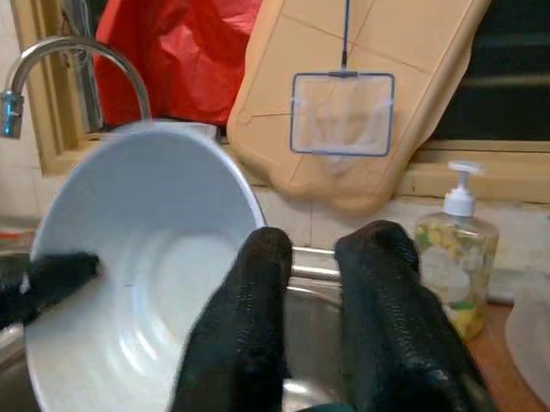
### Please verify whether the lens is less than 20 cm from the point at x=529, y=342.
No

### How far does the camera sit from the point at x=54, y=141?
71.1 cm

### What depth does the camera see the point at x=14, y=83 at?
45.4 cm

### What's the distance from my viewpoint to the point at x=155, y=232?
21.7 cm

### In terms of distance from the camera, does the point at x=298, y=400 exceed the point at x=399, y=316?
Yes

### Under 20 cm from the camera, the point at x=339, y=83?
No

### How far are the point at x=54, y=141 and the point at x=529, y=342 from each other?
78.4 cm

